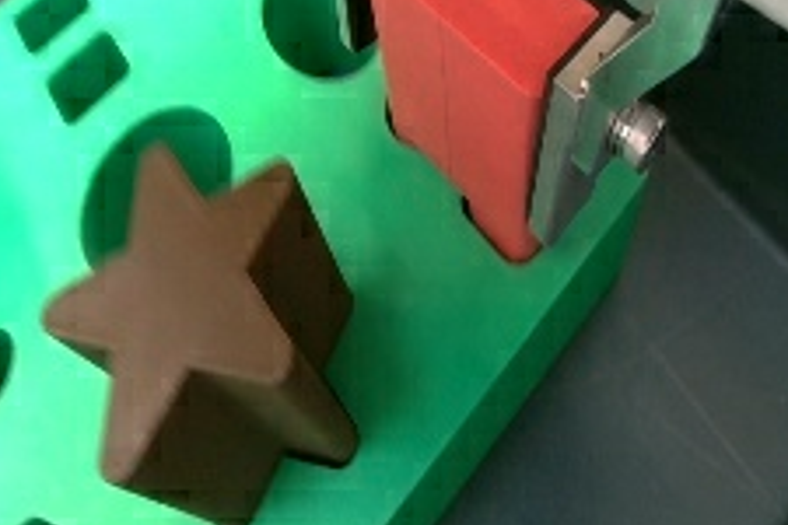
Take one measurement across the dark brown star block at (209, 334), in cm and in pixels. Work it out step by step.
Physical size ≈ 5.5 cm
Endpoints: (112, 371), (342, 284)
Size in the image = sqrt((342 - 112)^2 + (371 - 284)^2) = 246 px
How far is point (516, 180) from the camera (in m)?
0.129
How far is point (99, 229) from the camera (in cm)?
18.6
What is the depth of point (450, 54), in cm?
12.3
